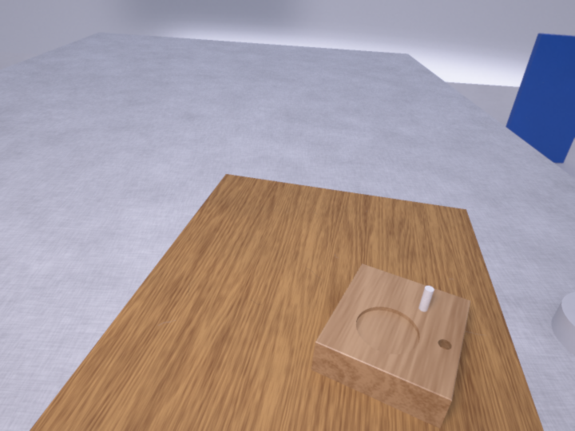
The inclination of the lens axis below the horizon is 31 degrees.
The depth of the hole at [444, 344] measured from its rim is 7mm.
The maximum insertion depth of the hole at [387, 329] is 3mm.
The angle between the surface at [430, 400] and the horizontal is 90 degrees.
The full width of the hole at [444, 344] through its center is 8mm.
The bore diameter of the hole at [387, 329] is 39mm.
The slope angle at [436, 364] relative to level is 0 degrees.
